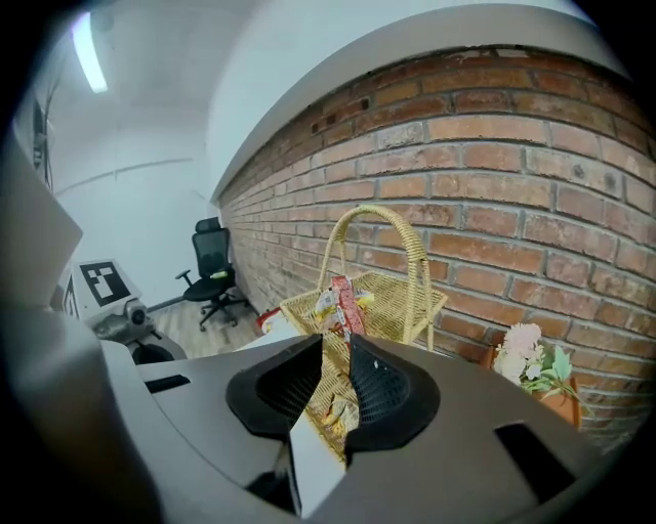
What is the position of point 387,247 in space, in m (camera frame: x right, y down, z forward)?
(0.125, -0.032, 0.369)

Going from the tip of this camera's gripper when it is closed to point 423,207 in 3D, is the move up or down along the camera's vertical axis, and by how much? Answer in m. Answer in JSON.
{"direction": "up", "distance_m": 0.163}

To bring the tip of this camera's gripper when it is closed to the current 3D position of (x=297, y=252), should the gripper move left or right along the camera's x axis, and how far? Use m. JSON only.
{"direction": "left", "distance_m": 0.160}

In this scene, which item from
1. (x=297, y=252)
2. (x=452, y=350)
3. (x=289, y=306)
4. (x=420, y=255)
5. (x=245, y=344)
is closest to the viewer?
(x=420, y=255)

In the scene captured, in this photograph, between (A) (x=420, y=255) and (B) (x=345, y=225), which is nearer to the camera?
(A) (x=420, y=255)

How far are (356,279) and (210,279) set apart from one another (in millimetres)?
2032

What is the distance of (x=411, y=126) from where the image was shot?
0.25m

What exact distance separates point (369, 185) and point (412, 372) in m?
0.38

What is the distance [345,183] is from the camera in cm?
40.4

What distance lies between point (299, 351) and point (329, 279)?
474mm

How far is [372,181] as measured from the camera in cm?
34.9

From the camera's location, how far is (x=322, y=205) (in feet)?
1.60

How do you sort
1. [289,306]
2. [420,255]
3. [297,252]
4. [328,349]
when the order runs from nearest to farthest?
[420,255]
[328,349]
[289,306]
[297,252]

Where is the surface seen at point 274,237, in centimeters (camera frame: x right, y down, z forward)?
(-33.3, -12.0, 79.3)

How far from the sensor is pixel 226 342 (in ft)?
4.13

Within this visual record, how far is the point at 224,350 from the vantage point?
1159 millimetres

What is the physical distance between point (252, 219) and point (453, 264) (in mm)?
1134

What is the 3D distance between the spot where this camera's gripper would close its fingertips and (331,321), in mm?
68

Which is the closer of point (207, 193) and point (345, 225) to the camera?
point (345, 225)

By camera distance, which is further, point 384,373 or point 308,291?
point 308,291

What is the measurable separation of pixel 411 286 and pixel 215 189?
1.87m

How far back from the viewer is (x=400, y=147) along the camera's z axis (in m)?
0.28

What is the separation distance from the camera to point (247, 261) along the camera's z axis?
52.55 inches

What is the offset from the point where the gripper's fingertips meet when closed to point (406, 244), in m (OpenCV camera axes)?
(0.069, -0.067, 0.025)

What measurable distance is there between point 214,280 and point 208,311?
0.48 metres

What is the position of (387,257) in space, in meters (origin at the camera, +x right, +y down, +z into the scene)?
(0.127, -0.007, 0.375)

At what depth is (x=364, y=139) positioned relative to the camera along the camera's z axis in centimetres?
32.7
